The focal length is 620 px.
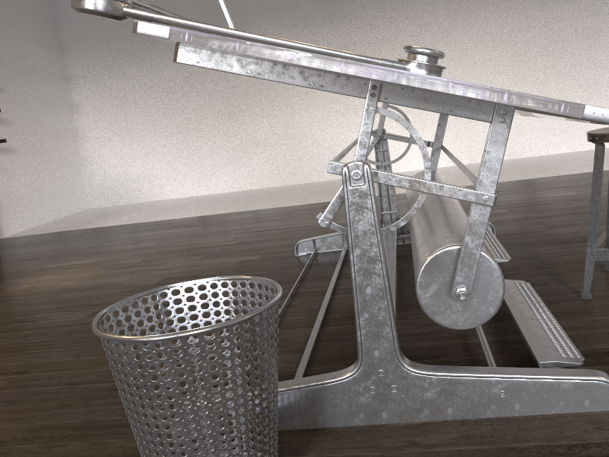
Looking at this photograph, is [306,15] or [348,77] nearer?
[348,77]

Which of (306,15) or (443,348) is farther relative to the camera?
(306,15)

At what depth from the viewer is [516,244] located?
9.12 feet

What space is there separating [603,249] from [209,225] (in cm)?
303

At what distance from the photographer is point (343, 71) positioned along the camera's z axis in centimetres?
111

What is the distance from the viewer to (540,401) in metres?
1.34

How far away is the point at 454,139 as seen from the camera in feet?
20.2

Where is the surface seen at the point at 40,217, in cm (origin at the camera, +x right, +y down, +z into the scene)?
(-251, -11, 598)

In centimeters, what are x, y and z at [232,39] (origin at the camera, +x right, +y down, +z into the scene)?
(-13, -35, 113)

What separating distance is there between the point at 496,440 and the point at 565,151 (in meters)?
5.34

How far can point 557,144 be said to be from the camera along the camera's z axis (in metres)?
6.01

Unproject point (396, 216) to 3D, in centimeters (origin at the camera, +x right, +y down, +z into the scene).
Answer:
(45, -6, 307)

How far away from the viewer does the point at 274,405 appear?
3.95 feet

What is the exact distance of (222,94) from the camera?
6395mm

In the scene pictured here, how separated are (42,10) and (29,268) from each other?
365cm

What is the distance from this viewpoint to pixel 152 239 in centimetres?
424

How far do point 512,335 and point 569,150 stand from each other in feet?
15.7

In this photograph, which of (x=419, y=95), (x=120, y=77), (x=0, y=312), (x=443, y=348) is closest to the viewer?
(x=419, y=95)

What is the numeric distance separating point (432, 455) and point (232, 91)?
5.53m

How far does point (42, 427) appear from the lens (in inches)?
64.2

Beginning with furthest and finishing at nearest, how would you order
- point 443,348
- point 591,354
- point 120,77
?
point 120,77 > point 443,348 > point 591,354

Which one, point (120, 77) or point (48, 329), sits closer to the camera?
point (48, 329)

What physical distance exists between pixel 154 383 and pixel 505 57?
566 cm
